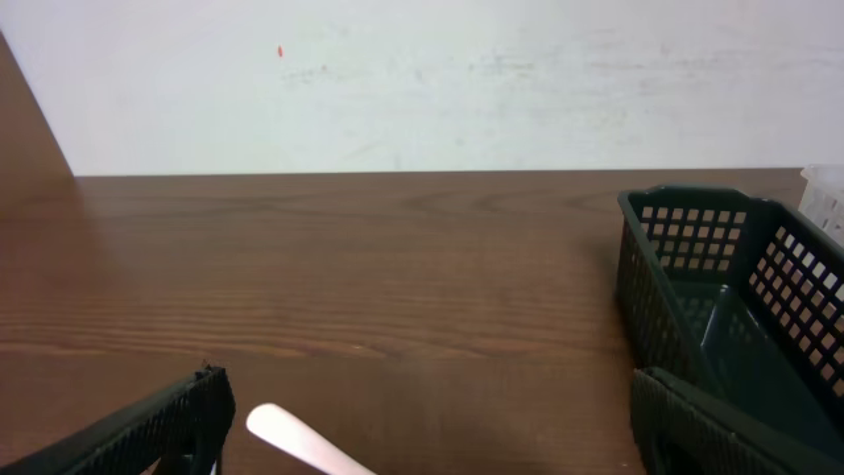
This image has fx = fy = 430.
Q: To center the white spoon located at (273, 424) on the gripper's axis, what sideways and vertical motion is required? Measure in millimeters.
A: It's 96mm to the left and 153mm down in the gripper's frame.
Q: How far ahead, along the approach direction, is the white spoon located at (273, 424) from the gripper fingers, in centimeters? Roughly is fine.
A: Around 12cm to go.
